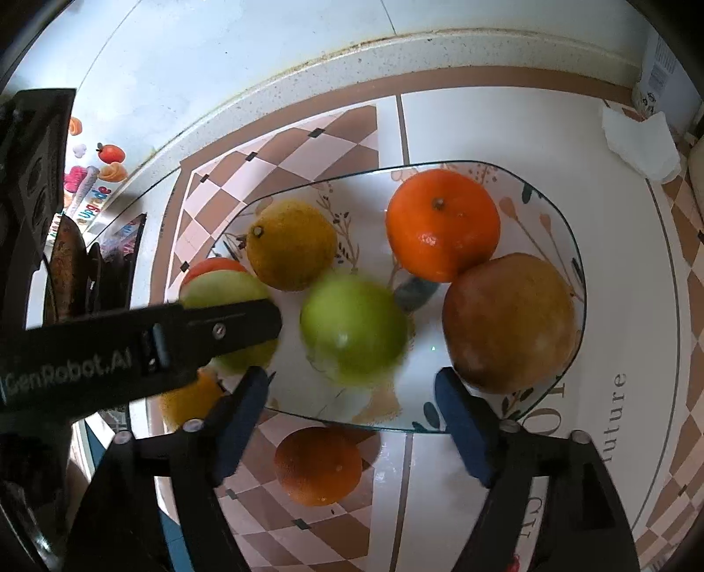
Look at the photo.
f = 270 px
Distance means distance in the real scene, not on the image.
Q: need distance the point at <393, 207> to the point at <275, 364>
A: 133 millimetres
Q: So how far away from us is the point at <466, 226> in this picture?
A: 112 millimetres
Q: Okay, the point at <357, 339> versus the point at <182, 404>: which one's closer to the camera?
A: the point at <357, 339>
Q: In this picture, how far from the camera is the point at <393, 207>?
A: 130 millimetres
Q: Which is further off, the point at <227, 467> or the point at <222, 239>?
A: the point at <222, 239>
